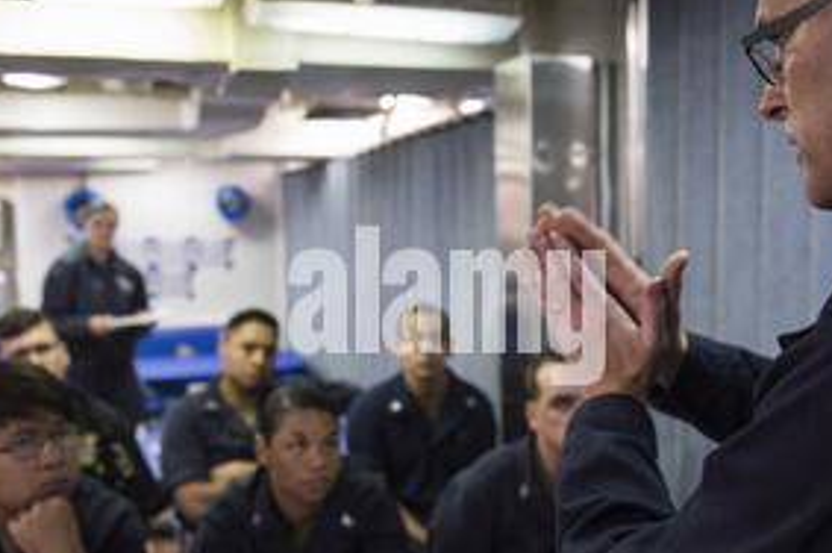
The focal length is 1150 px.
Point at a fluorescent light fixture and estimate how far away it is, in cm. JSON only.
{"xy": [380, 22], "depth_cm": 246.6}
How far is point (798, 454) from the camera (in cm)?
84.4
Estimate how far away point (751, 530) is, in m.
0.854
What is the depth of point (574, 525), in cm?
93.9
